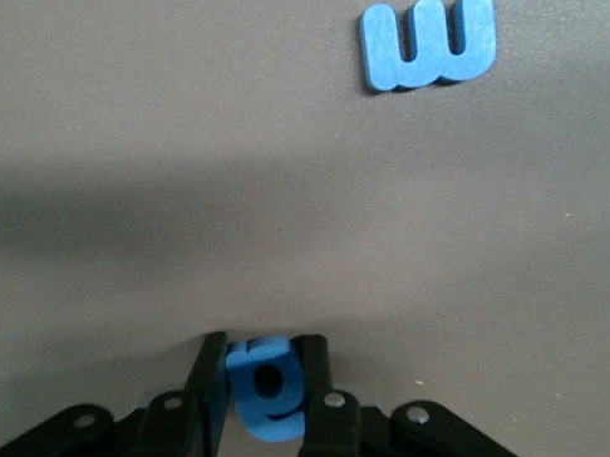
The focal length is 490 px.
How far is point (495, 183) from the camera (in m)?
0.150
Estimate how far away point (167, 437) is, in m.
0.101
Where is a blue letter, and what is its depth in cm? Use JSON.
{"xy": [433, 62], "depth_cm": 13.8}
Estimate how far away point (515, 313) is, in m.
0.156
